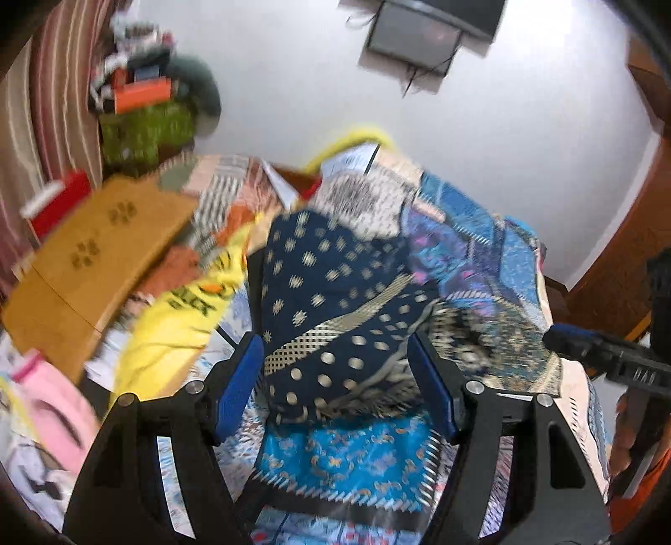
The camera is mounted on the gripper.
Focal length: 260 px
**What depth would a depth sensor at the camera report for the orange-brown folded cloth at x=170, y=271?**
17.5 in

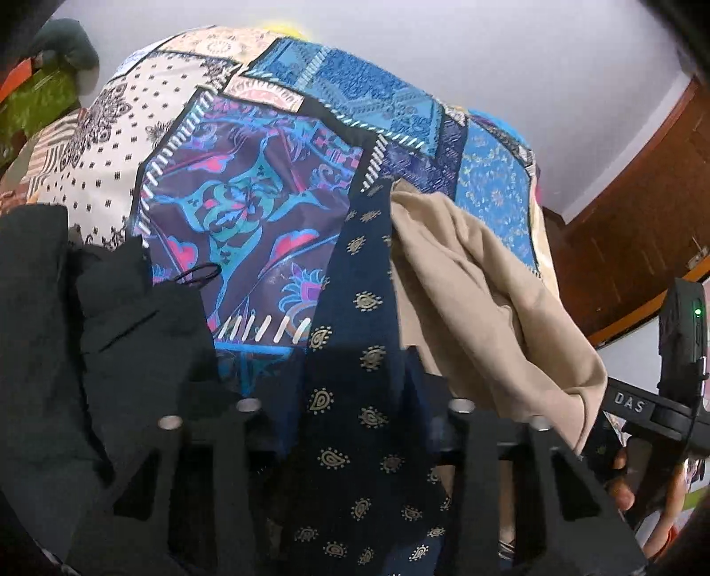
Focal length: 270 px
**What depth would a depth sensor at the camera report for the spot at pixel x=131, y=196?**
6.0 in

